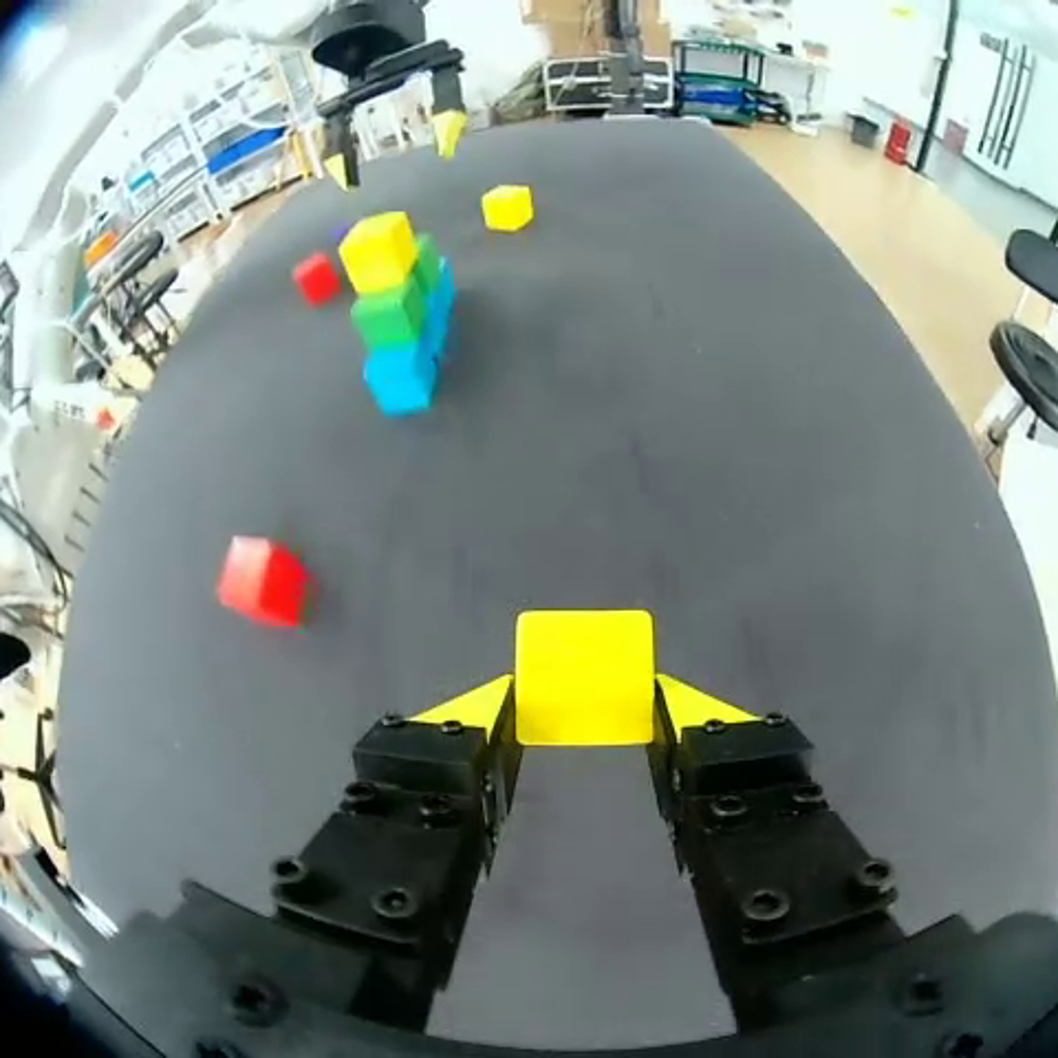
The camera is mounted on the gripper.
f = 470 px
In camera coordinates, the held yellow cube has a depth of 0.10 m.
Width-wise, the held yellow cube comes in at 0.03 m.
